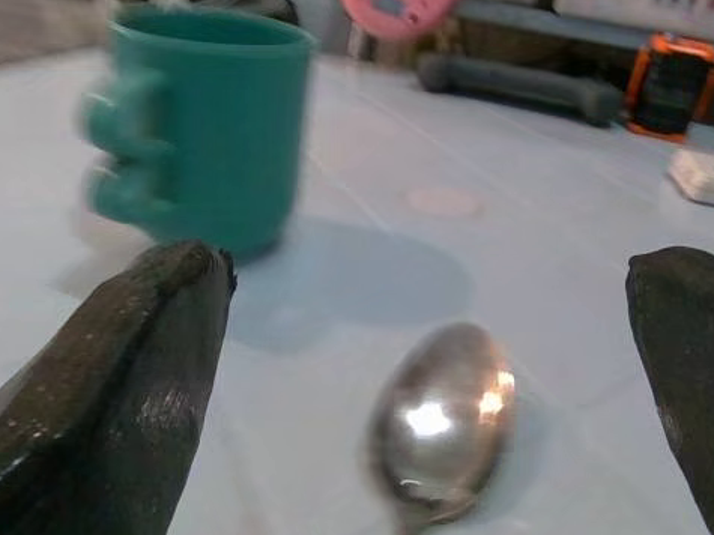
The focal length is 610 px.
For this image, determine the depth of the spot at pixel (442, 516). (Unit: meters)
0.159 m or so.
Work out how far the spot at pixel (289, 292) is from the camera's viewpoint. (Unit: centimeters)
It's 23.9 cm away.
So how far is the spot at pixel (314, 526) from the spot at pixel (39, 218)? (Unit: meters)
The distance is about 0.189 m.
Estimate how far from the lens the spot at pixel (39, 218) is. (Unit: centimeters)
Maybe 26.5 cm.
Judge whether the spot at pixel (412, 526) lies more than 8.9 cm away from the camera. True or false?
True
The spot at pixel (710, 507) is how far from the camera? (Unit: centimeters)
I'd estimate 7.5 cm.
